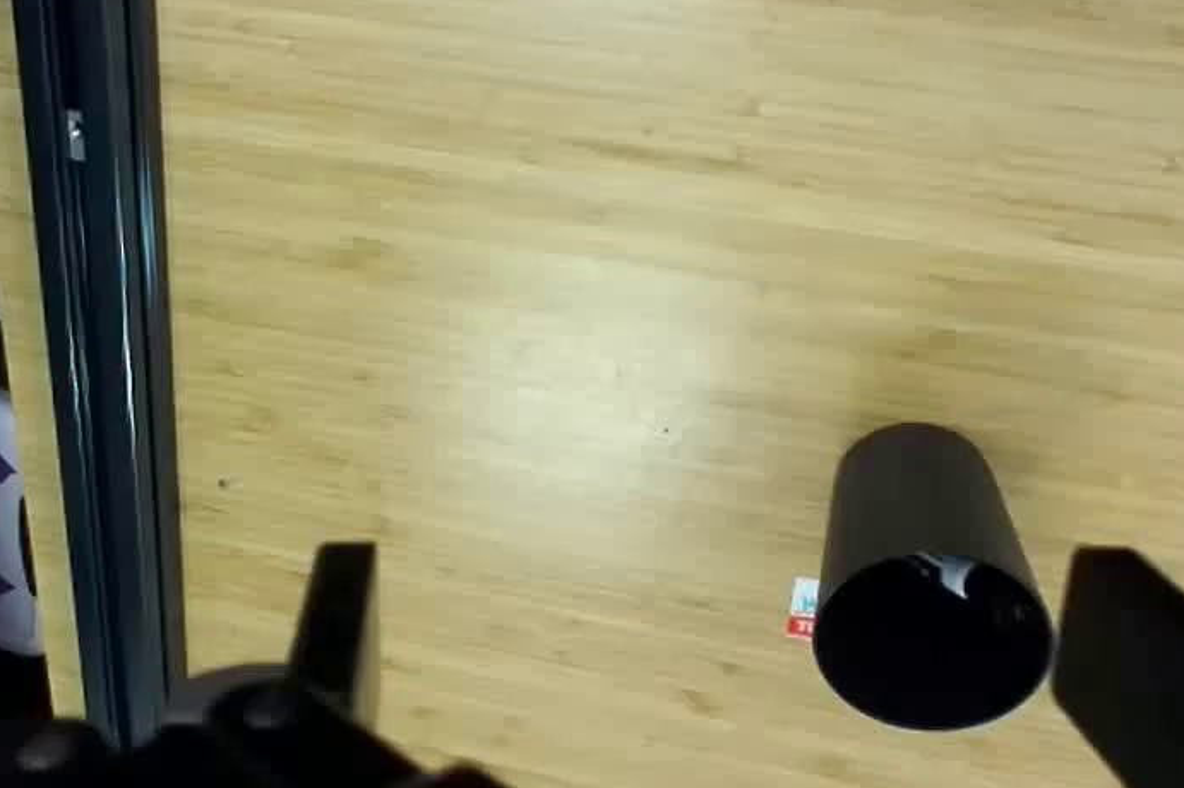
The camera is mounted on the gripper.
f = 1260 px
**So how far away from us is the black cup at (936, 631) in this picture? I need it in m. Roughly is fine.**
The depth of the black cup at (936, 631) is 0.54 m.

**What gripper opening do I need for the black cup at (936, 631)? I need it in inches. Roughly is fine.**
The black cup at (936, 631) is approximately 3 in in width.

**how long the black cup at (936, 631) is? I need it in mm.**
The longest visible dimension of the black cup at (936, 631) is 133 mm.

